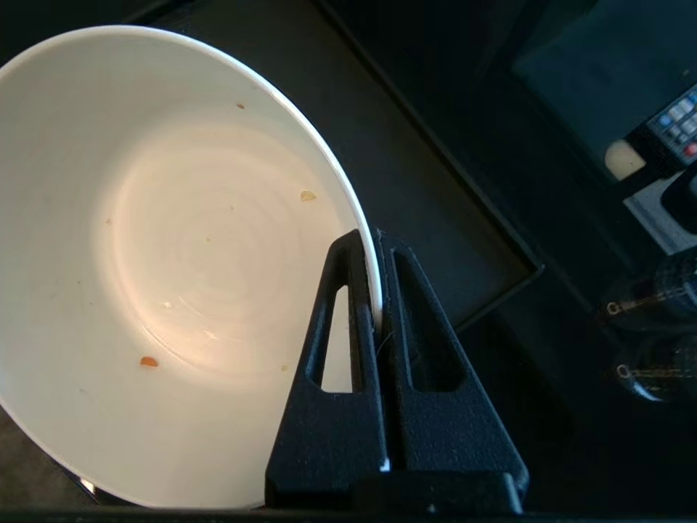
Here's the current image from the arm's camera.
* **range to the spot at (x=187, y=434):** 14.9 cm
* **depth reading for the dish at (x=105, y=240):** 16.4 cm
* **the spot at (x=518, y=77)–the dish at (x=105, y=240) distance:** 37.3 cm
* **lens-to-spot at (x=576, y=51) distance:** 42.1 cm
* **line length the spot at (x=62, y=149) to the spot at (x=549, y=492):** 35.1 cm
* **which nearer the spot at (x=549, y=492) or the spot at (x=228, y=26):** the spot at (x=549, y=492)
